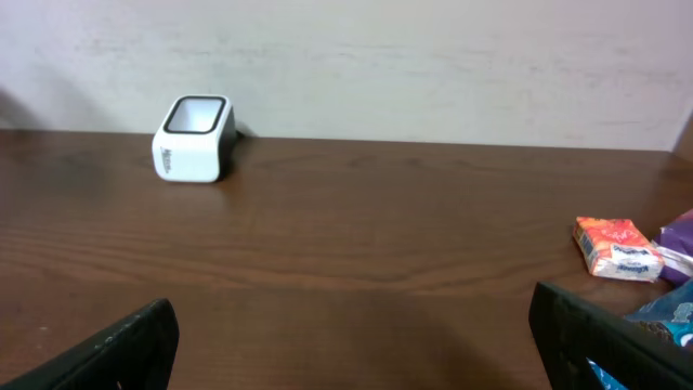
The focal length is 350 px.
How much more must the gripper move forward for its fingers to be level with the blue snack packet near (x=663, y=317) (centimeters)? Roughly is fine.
13 centimeters.
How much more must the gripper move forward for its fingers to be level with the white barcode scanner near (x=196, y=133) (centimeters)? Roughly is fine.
38 centimeters.
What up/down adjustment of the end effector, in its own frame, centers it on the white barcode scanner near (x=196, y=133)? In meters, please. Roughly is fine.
Down 0.05 meters.
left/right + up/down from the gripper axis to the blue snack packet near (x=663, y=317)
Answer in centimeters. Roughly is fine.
Right 24 centimeters, down 12 centimeters.
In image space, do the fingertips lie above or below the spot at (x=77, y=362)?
Above.
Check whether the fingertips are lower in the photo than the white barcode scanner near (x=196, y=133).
Yes.
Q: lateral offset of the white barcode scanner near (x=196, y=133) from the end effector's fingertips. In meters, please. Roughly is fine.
Left 0.19 meters.
